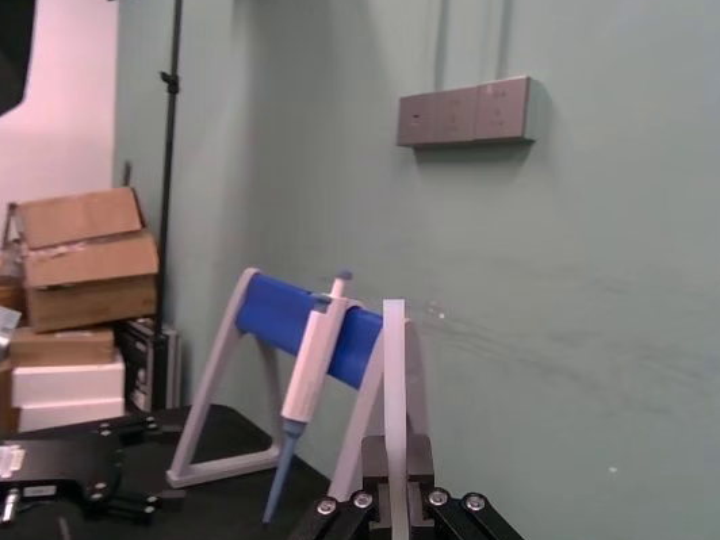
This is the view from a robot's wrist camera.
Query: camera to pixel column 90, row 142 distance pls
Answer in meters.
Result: 2.437 m
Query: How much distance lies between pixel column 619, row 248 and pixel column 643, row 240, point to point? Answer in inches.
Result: 1.2 in
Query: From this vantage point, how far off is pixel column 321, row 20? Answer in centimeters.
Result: 118.0 cm
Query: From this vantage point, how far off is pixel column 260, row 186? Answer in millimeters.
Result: 1384 mm
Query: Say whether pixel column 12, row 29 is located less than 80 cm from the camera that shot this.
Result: nope
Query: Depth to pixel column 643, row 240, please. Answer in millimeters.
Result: 657 mm
